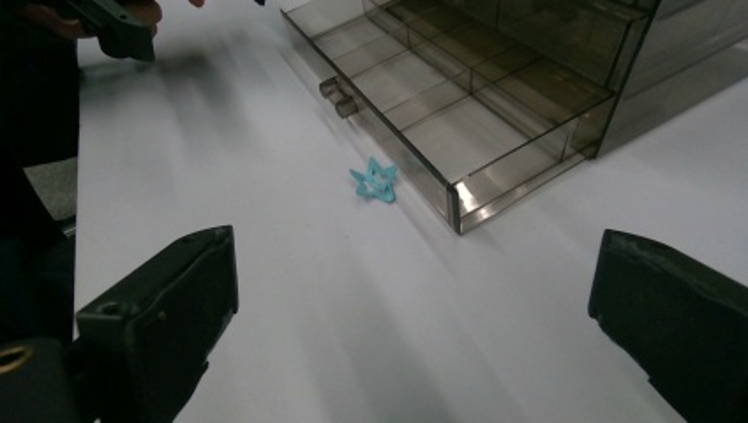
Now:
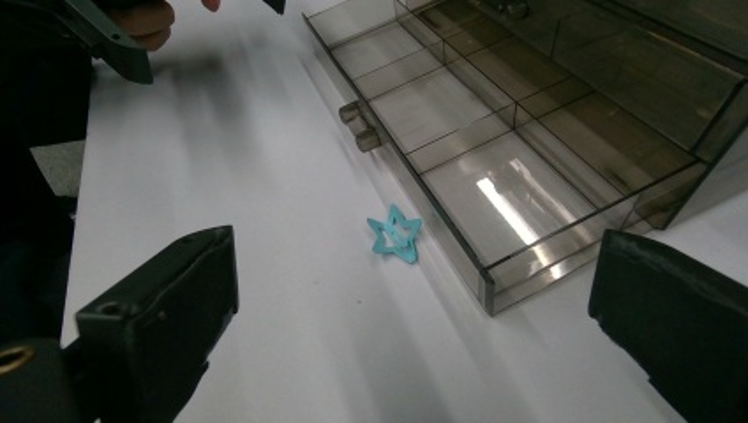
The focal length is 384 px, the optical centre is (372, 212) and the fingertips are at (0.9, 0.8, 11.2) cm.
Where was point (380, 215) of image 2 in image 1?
[361, 167]
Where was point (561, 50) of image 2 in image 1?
[504, 22]
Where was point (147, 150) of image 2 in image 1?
[142, 135]
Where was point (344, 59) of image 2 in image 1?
[322, 47]
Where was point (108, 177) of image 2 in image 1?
[106, 160]
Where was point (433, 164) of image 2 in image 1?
[404, 126]
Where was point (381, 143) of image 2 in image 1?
[358, 109]
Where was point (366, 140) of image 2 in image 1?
[344, 106]
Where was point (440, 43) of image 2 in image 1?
[404, 28]
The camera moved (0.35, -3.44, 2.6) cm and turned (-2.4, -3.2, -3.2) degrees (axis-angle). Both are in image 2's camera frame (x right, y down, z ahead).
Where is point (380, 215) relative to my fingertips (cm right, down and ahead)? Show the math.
In image 1: (361, 167)
Lens distortion: small
Corrected for the turn = (361, 167) rotated by (2.4, 3.2, 3.2) degrees = (385, 151)
Disparity in y = 151 - 215 = -64 px
Pixels from centre = 151 - 212 = -61 px
Depth = (focal length · move down - pixels from centre · move ahead) / disparity = (384 · (-3.44) - (-61) · 2.6) / (-64) = (-1320.96 - (-158.6)) / (-64) = -1162.36 / (-64) = 18.2 cm
Right of the camera = (x - centre x) · depth / focal length = (380 - 372) · 18.2 / 384 = 0.4 cm
Down from the camera = (y - centre y) · depth / focal length = (215 - 212) · 18.2 / 384 = 0.1 cm
Offset = (right, down, depth) - fingertips = (0.4, 0.1, 18.2) - (0.9, 0.8, 11.2) = (-0.5, -0.7, 7.0) cm
Is that point where the fingertips would close? no
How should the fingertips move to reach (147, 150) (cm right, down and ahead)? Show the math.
In image 1: (142, 135)
Lens distortion: small
Corrected for the turn = (142, 135) rotated by (2.4, 3.2, 3.2) degrees = (173, 109)
Disparity in y = 109 - 150 = -41 px
Pixels from centre = 109 - 212 = -103 px
Depth = (focal length · move down - pixels from centre · move ahead) / disparity = (384 · (-3.44) - (-103) · 2.6) / (-41) = (-1320.96 - (-267.8)) / (-41) = -1053.16 / (-41) = 25.7 cm
Right of the camera = (x - centre x) · depth / focal length = (147 - 372) · 25.7 / 384 = -15.1 cm
Down from the camera = (y - centre y) · depth / focal length = (150 - 212) · 25.7 / 384 = -4.1 cm
Offset = (right, down, depth) - fingertips = (-15.1, -4.1, 25.7) - (0.9, 0.8, 11.2) = (-16.0, -4.9, 14.5) cm
Is that point where the fingertips would close? no
